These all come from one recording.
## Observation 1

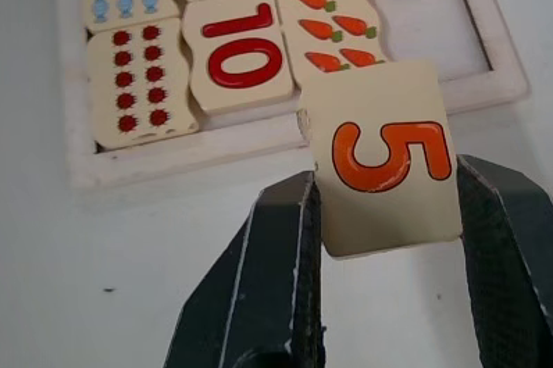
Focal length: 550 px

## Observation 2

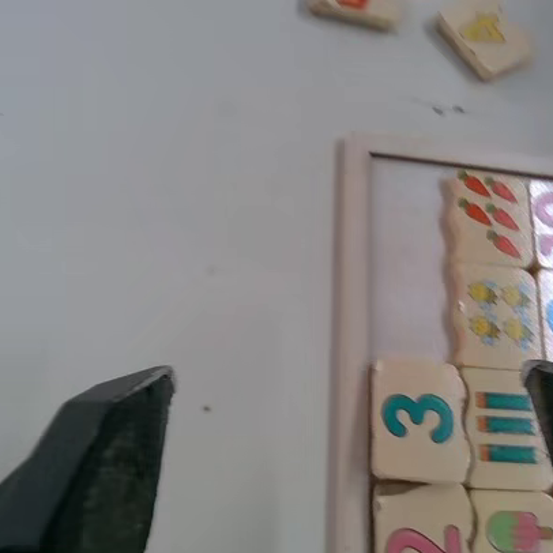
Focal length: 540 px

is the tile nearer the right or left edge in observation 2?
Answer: Right.
